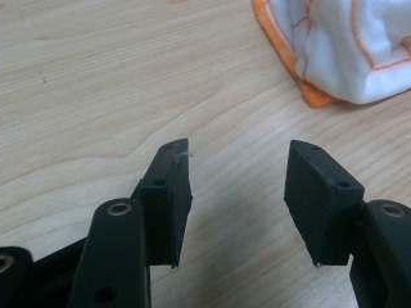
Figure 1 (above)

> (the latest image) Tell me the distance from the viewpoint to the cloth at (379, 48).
4.8 inches
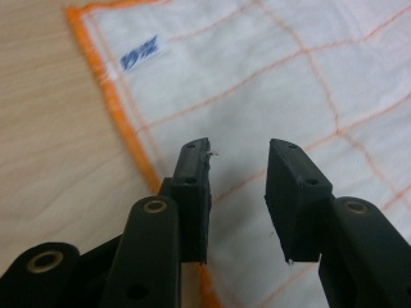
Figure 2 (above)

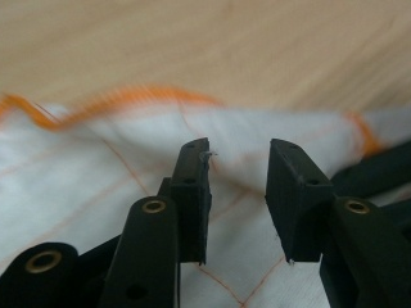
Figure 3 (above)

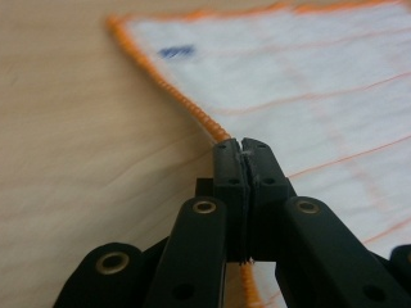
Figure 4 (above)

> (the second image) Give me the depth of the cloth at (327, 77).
6.0 inches
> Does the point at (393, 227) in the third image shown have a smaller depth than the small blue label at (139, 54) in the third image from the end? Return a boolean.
true
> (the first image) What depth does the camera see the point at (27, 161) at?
5.5 inches
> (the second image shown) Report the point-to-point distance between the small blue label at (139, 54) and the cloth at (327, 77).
4.1 inches
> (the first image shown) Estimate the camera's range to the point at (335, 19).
4.9 inches
